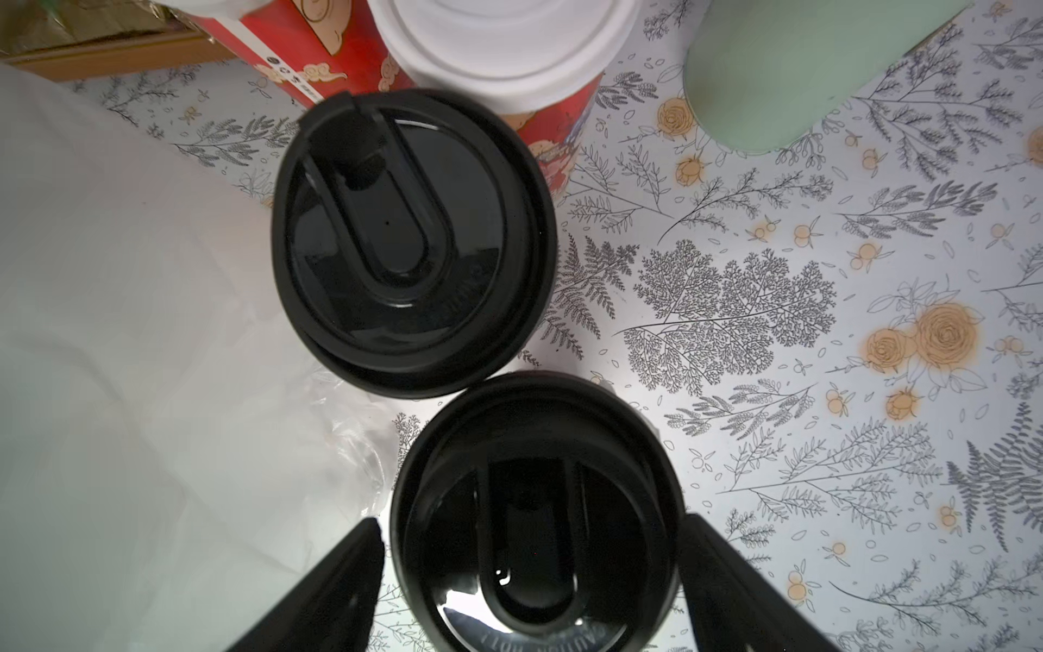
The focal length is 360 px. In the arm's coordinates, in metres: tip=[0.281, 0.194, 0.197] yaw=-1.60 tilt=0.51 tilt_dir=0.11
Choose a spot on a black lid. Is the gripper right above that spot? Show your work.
Black lid: pixel (414, 236)
Going straight down, the gripper lands at: (528, 537)
Offset right in the picture: about -0.031 m
Offset up in the picture: about 0.074 m
Picture right, in the arm's axes = (cos(yaw), sin(yaw)) = (cos(-1.60), sin(-1.60)) = (-0.029, -1.000)
Picture up, in the arm's axes = (-sin(yaw), cos(yaw)) = (1.000, -0.029)
Move = offset right * picture right + offset up * picture up = -0.031 * (-0.029, -1.000) + 0.074 * (1.000, -0.029) = (0.075, 0.029) m
New position = tip + move = (0.281, 0.194) + (0.075, 0.029) = (0.356, 0.223) m
Length of the move = sqrt(0.075^2 + 0.029^2) = 0.080 m
Lined up (within 0.02 m)? 0.080 >= 0.02, so no
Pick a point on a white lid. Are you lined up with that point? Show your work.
White lid: pixel (516, 52)
Going straight down, the gripper lands at: (528, 537)
Offset right in the picture: about -0.005 m
Offset up in the picture: about 0.126 m
Picture right, in the arm's axes = (cos(yaw), sin(yaw)) = (cos(-1.60), sin(-1.60)) = (-0.029, -1.000)
Picture up, in the arm's axes = (-sin(yaw), cos(yaw)) = (1.000, -0.029)
Move = offset right * picture right + offset up * picture up = -0.005 * (-0.029, -1.000) + 0.126 * (1.000, -0.029) = (0.126, 0.001) m
New position = tip + move = (0.281, 0.194) + (0.126, 0.001) = (0.407, 0.195) m
Length of the move = sqrt(0.126^2 + 0.001^2) = 0.126 m
Lined up (within 0.02 m)? 0.126 >= 0.02, so no
